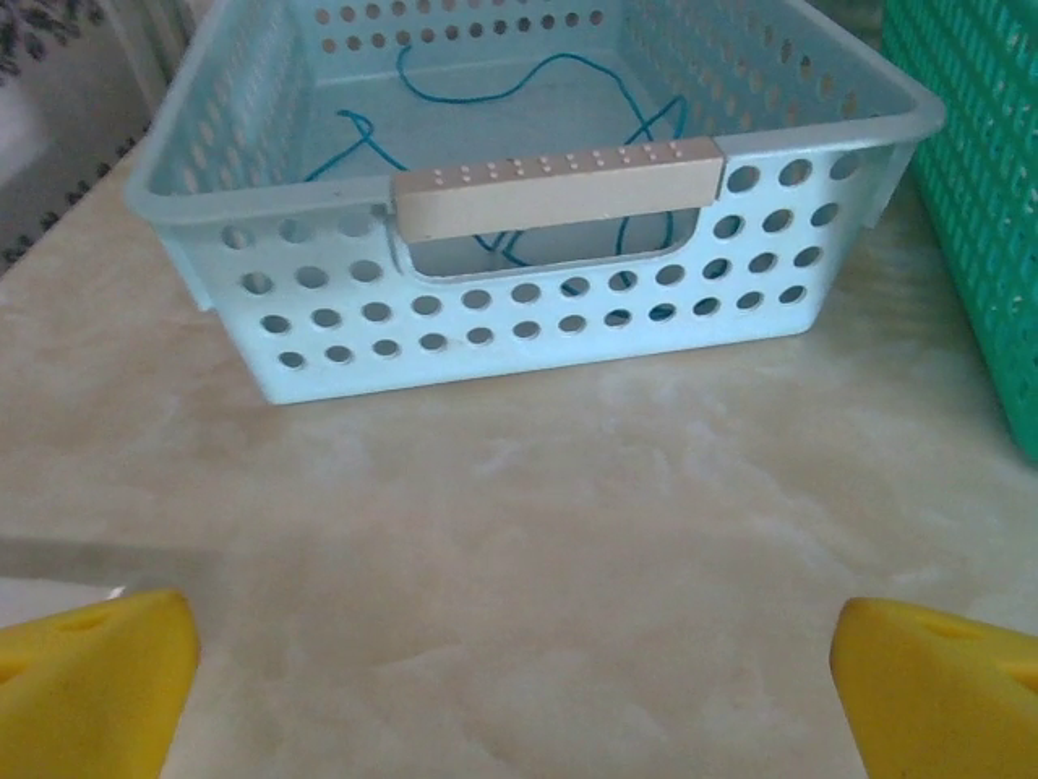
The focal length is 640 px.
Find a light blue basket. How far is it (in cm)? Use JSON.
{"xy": [333, 309], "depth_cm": 17.8}
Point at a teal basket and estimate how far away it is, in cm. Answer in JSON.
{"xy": [970, 49], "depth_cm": 21.4}
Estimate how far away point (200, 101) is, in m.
0.197
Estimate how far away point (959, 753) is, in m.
0.070
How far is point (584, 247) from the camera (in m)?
0.257
